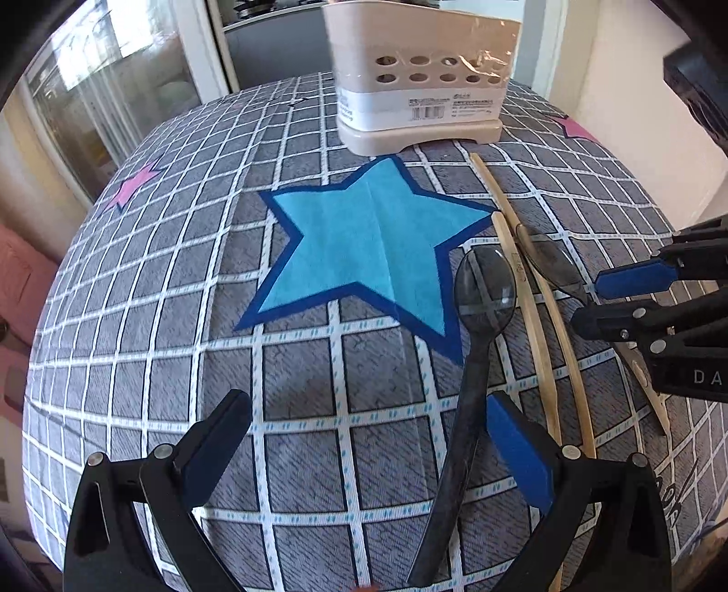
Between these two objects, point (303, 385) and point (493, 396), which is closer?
point (493, 396)

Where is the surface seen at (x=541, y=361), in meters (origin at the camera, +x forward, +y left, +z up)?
(0.114, -0.083, -0.024)

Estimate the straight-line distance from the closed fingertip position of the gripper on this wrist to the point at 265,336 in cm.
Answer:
5.5

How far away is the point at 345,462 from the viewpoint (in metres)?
0.103

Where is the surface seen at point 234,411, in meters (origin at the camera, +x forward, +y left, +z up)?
(0.092, 0.050, -0.037)

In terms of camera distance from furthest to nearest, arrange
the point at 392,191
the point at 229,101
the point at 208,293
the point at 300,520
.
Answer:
the point at 229,101 > the point at 392,191 > the point at 208,293 > the point at 300,520

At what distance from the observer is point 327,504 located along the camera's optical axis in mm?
95

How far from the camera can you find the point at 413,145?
0.682 feet

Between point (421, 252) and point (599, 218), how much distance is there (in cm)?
16.9

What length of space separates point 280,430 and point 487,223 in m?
0.164

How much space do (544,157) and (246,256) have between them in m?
0.275

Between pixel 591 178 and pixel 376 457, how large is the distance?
1.007 feet

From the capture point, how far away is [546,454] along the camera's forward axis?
62mm

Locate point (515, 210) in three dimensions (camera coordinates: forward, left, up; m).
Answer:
(0.167, -0.103, 0.070)

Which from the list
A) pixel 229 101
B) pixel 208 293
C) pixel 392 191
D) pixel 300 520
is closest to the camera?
pixel 300 520

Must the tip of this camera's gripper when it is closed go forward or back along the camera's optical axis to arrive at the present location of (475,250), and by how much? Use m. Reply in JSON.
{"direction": "forward", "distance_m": 0.019}

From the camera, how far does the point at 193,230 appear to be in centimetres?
17.7

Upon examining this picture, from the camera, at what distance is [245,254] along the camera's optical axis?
16.0cm

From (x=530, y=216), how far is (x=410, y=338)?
0.127 meters

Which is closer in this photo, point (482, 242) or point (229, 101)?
point (482, 242)

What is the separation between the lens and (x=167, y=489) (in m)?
0.048

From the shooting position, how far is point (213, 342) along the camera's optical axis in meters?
0.132

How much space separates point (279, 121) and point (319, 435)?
0.319 metres

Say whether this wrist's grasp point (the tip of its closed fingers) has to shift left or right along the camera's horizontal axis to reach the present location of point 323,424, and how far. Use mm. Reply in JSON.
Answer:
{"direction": "left", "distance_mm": 18}

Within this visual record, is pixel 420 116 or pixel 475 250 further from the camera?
pixel 420 116

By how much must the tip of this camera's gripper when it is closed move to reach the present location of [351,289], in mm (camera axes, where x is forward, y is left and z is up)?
(12, 8, 46)

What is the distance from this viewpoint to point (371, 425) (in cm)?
11.1
